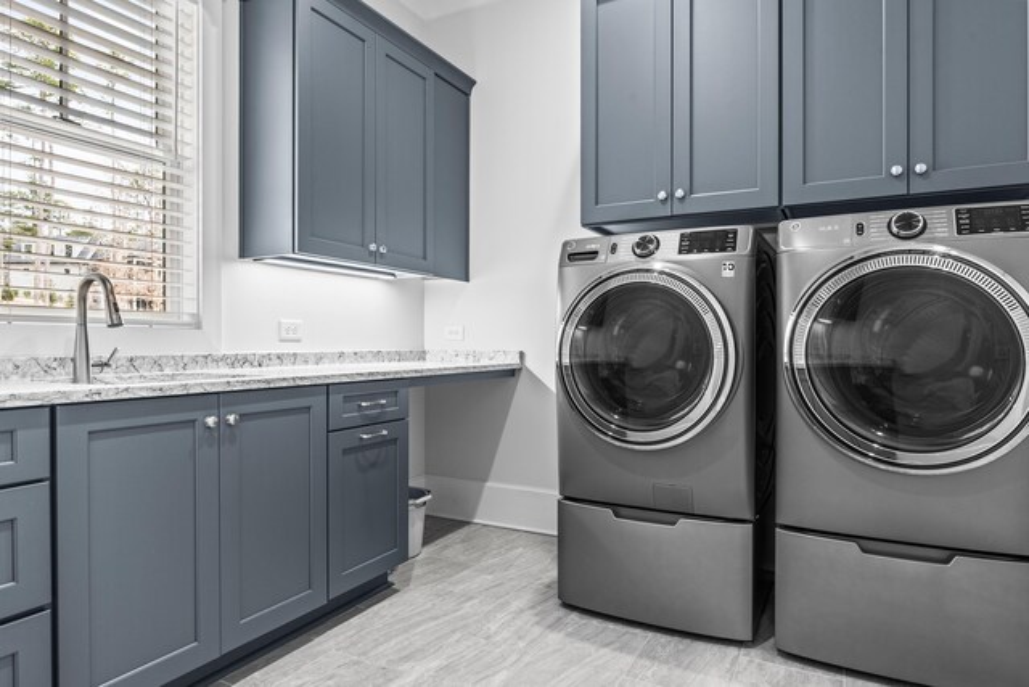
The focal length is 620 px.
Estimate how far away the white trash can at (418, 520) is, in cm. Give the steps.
Endpoints: (418, 486), (417, 556)
Real size ≈ 32.9 cm
Apparent size = √((418 - 417)² + (556 - 486)²) = 70 px
Distance from the camera = focal length · real size / apparent size = 620 · 32.9 / 70 = 291.4 cm
